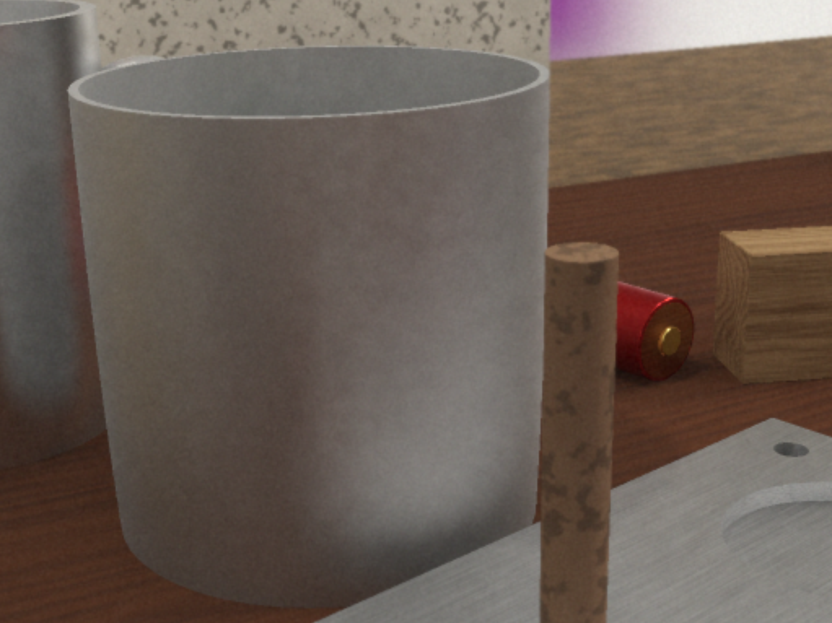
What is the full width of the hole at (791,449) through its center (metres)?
0.007 m
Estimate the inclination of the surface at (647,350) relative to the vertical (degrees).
0 degrees
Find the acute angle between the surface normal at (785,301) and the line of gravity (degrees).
90 degrees
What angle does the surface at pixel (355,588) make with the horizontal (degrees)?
87 degrees
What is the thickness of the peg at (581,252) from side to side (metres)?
0.010 m
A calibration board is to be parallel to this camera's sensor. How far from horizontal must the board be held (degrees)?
72 degrees
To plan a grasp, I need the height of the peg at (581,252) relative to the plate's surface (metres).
0.062 m
